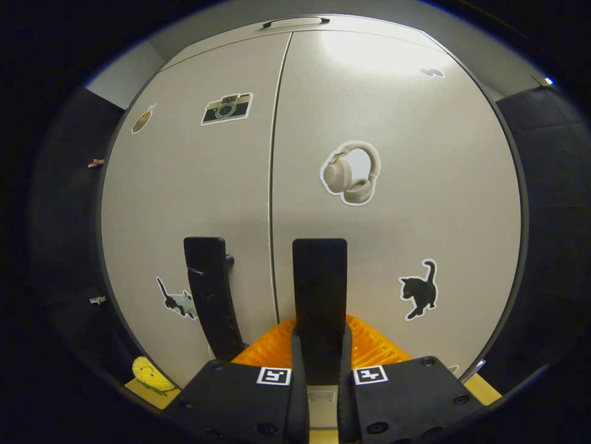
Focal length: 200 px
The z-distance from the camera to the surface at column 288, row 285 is 0.141 m.
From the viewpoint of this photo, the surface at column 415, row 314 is 0.126 m away.
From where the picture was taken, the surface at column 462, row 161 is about 0.119 m away.
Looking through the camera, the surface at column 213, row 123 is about 0.153 m away.
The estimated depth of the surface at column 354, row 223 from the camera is 0.134 m.
